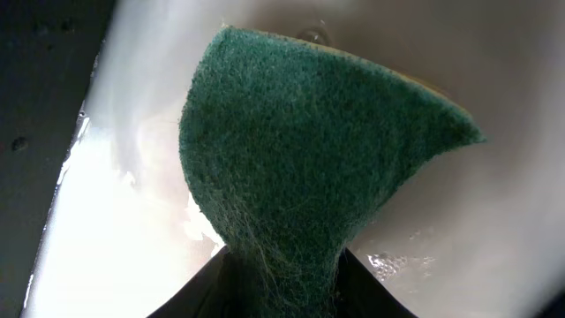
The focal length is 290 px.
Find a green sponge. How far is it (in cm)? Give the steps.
Position in the image: (312, 128)
Edge pixels: (194, 74), (366, 222)
Apparent span = sqrt((366 - 194)^2 + (222 - 74)^2) = 227 px
True span: about 5.2 cm
Distance from the camera = focal length * true span / apparent span = 290 * 5.2 / 227 = 6.6 cm
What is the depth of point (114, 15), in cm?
8.3
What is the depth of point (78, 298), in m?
0.115
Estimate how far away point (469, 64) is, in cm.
7.9
